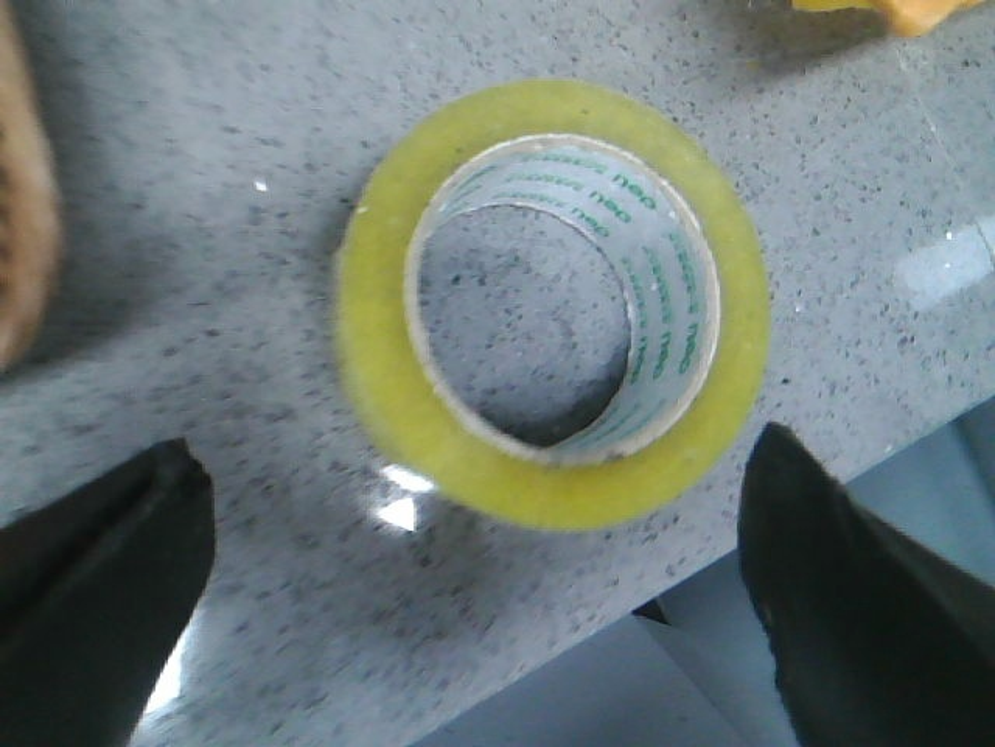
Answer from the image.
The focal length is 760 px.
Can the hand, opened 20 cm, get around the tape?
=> yes
